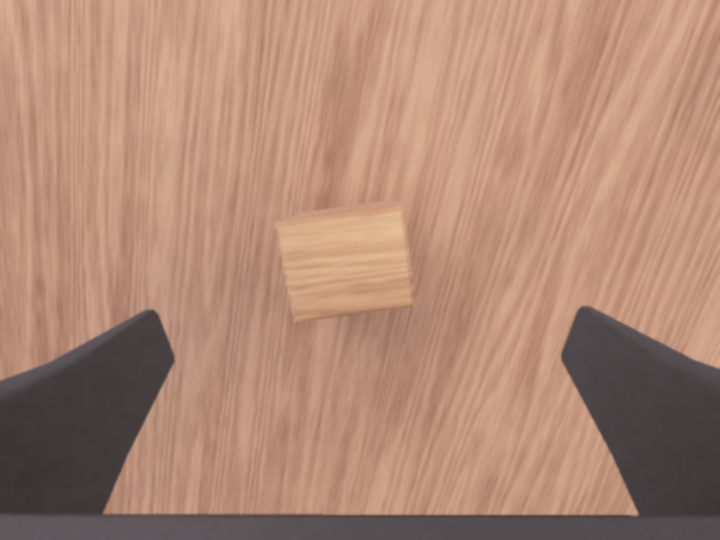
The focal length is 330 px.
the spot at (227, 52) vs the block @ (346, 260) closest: block @ (346, 260)
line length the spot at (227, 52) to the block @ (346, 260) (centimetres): 10
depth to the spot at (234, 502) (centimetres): 18
